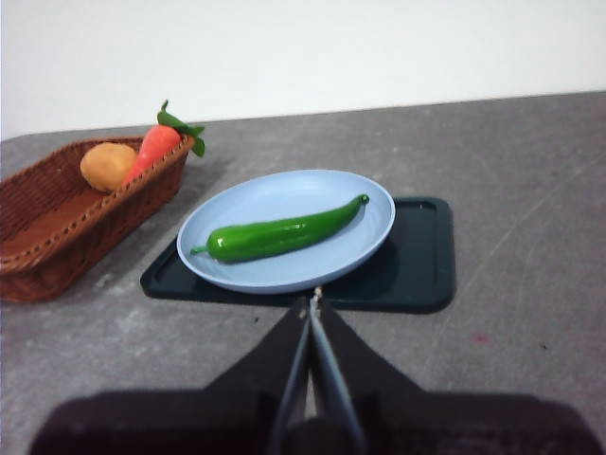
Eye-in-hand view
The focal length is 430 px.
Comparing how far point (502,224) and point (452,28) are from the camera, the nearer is point (502,224).
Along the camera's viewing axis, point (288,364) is 8.8 cm out.
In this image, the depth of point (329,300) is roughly 32.7 cm.
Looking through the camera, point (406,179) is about 48.9 cm away.
